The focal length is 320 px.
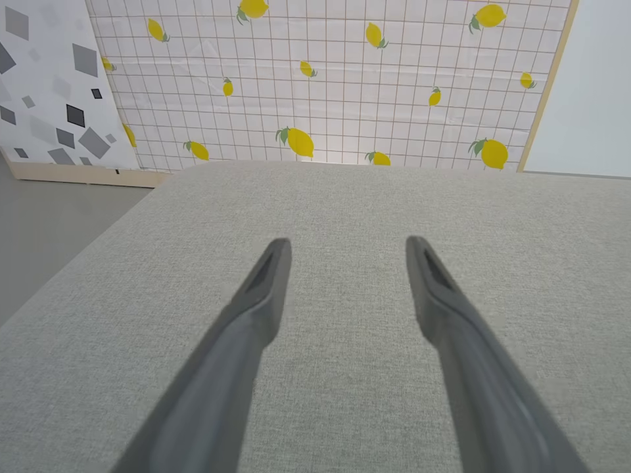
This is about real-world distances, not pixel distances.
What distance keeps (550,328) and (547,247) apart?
0.104m

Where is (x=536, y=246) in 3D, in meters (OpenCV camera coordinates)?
(0.216, 0.009, 0.297)

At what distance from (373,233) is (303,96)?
28.12 inches

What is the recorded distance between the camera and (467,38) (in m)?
0.761

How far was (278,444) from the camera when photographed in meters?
0.188

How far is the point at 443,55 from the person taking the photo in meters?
0.792

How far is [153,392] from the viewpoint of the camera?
214 millimetres

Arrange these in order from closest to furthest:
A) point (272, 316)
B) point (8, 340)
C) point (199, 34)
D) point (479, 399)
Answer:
point (479, 399) < point (272, 316) < point (8, 340) < point (199, 34)

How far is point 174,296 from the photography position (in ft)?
0.911

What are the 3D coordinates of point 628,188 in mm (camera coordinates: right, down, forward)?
(440, -66, 407)

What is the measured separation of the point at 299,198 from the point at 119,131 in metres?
0.963

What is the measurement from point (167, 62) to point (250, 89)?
242mm

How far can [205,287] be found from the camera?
0.282 m

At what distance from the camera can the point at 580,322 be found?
22.8 centimetres

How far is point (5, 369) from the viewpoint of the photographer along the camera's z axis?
240 mm

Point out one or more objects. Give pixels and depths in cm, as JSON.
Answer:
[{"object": "speckled grey-and-white panel", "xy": [27, 73], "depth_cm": 99.6}]

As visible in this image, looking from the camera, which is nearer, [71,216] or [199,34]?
[199,34]

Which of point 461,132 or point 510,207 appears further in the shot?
point 461,132
